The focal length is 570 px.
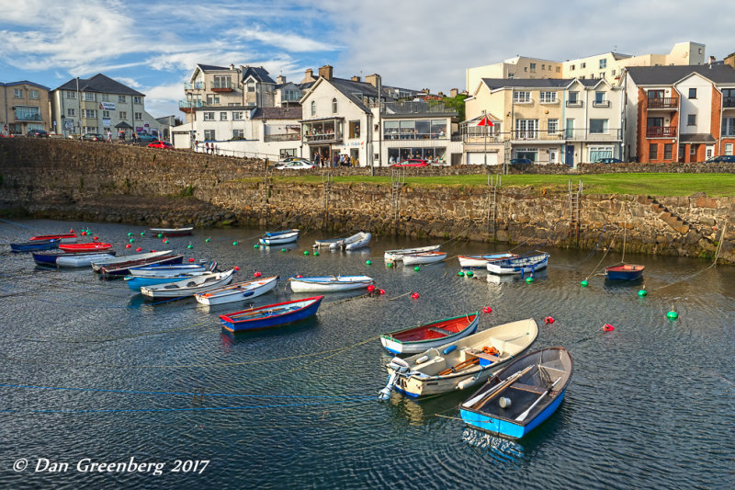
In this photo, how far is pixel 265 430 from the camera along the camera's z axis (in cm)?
1641

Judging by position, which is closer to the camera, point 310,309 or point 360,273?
point 310,309

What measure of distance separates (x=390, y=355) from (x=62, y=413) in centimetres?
1126

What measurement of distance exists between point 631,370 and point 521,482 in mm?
8468

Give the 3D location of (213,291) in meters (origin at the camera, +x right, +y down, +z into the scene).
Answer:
(-7.98, 2.43, 29.44)

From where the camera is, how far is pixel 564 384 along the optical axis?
1716 centimetres

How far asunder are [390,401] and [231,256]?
28502 millimetres

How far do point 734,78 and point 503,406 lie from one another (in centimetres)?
7438

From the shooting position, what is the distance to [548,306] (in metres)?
28.5

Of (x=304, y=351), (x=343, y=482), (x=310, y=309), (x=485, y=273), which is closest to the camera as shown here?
(x=343, y=482)

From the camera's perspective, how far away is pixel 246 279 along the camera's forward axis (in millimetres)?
35125

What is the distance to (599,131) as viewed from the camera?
70500mm

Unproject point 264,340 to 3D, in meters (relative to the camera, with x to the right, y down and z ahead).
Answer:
(-4.42, 4.08, 24.27)

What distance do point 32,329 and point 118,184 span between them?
5622 cm

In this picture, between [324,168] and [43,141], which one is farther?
[43,141]

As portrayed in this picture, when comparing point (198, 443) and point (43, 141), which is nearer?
point (198, 443)

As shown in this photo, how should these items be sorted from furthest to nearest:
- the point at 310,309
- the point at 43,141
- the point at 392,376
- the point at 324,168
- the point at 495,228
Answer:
the point at 43,141
the point at 324,168
the point at 495,228
the point at 310,309
the point at 392,376

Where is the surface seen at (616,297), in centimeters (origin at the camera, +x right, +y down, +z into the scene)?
(1314, 276, 2991)

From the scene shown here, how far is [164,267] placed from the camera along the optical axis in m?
34.8

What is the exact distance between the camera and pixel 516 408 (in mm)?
16422

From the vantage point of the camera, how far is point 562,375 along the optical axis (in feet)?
58.4

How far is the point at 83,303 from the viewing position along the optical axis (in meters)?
30.3

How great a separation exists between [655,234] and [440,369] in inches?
1146
